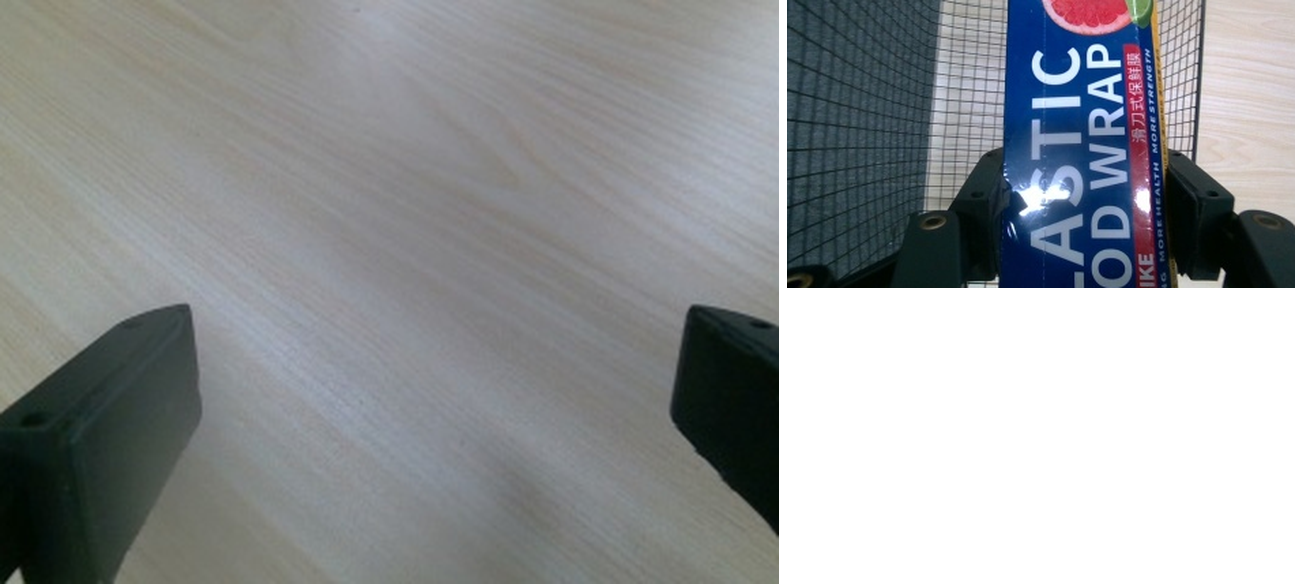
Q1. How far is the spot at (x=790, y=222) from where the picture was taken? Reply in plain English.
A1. 0.933 meters, roughly.

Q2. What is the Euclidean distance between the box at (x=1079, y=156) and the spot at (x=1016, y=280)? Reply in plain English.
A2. My estimate is 0.038 meters.

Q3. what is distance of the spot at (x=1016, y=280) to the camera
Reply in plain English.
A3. 0.079 meters.

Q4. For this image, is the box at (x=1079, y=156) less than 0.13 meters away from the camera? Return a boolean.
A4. true

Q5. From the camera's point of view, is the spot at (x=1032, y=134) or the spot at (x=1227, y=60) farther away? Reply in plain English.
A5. It would be the spot at (x=1227, y=60).

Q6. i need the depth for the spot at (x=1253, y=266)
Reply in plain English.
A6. I'd estimate 0.055 meters.

